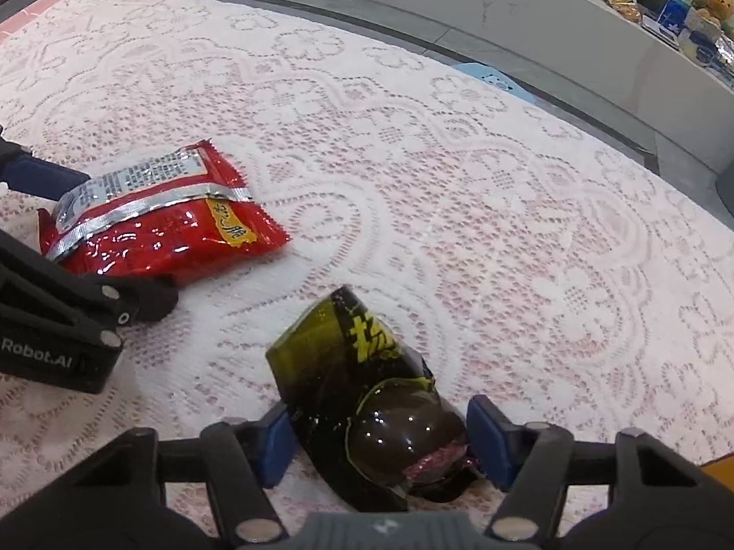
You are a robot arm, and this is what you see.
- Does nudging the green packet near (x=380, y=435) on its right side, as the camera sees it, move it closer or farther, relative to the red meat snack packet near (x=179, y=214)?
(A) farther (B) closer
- B
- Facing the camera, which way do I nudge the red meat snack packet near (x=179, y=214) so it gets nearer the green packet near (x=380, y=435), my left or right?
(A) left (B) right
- A
